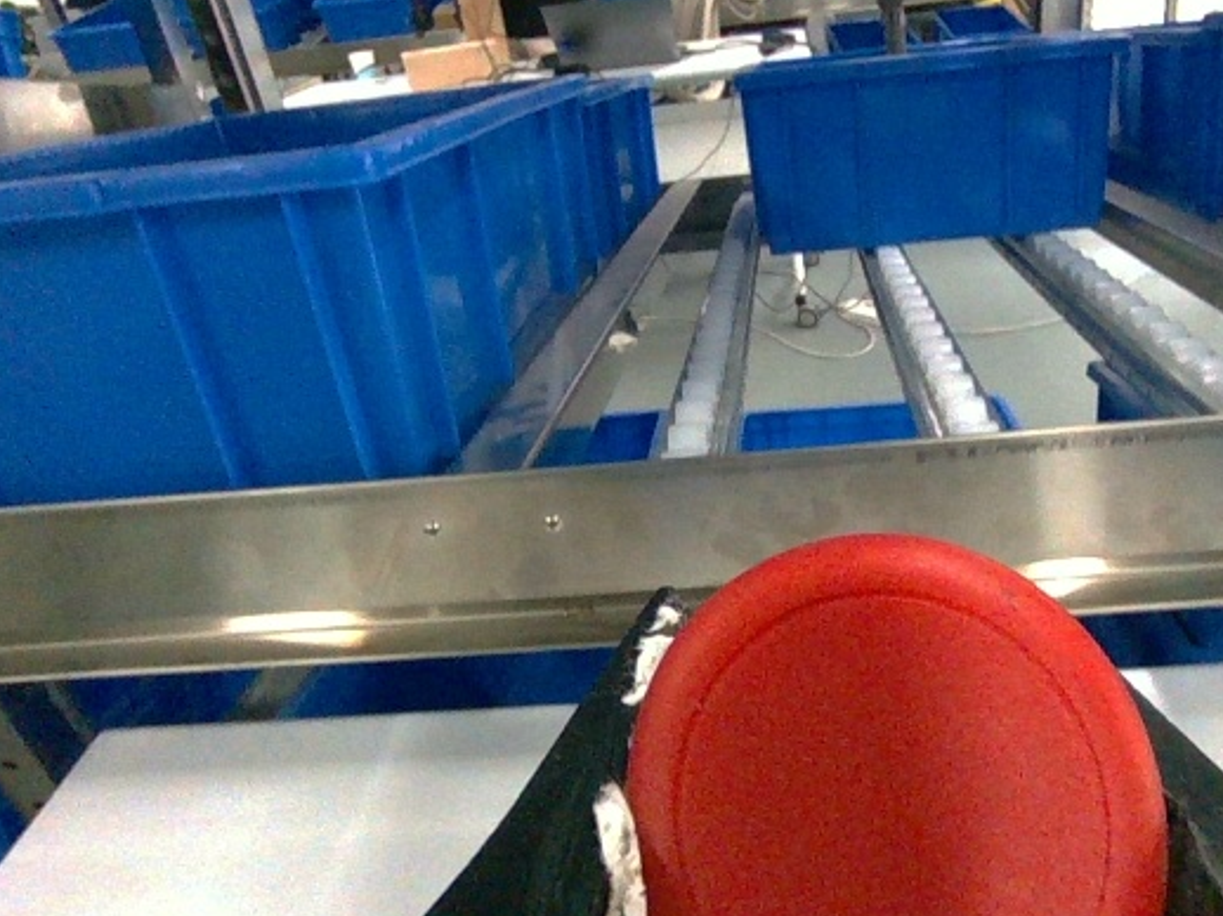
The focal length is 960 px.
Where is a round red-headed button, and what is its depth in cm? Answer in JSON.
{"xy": [898, 749], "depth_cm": 6.7}
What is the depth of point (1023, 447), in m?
0.423
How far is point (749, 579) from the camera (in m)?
0.072
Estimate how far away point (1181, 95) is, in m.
0.864
